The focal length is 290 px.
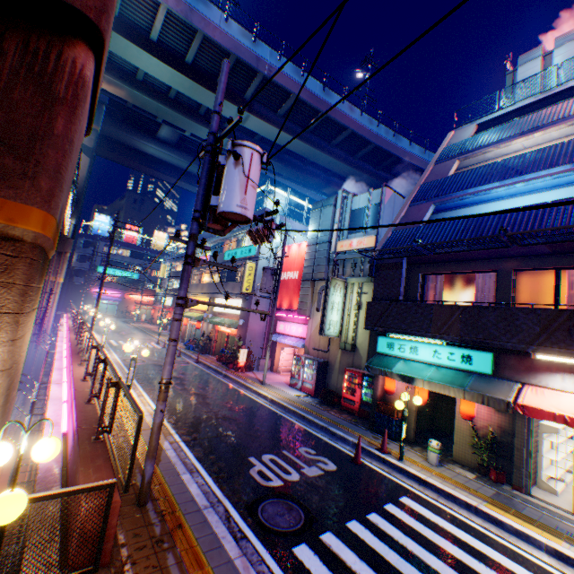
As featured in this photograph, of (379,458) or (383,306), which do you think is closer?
(379,458)

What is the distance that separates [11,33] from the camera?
12.9 ft

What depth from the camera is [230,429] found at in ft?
35.1

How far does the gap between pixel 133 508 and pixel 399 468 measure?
7.71 metres

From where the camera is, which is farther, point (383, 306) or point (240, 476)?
point (383, 306)

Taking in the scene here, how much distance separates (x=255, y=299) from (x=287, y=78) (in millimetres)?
20147

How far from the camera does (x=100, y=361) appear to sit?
8109mm

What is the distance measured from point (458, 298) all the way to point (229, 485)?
10171mm

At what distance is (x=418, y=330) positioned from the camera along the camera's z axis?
1041 cm

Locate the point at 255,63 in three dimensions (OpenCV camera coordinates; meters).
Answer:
(-2.67, -18.77, 24.08)

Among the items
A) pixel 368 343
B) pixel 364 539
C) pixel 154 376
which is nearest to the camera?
pixel 364 539

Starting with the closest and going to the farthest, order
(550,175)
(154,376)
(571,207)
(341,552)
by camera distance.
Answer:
(341,552)
(571,207)
(550,175)
(154,376)

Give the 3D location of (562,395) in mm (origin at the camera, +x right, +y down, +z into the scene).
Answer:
(7590, 2999, 7898)

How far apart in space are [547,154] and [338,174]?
27.0 metres

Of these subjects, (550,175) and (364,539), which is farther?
(550,175)

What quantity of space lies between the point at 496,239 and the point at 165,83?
3131 centimetres

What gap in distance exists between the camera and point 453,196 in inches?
491

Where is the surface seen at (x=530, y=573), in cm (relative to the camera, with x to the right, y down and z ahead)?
(487, 573, 573)

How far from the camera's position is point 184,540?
502 cm

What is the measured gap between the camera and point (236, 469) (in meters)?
7.98

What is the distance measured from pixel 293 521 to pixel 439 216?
1345cm

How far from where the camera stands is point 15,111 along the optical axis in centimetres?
395

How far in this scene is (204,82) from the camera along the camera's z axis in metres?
25.1
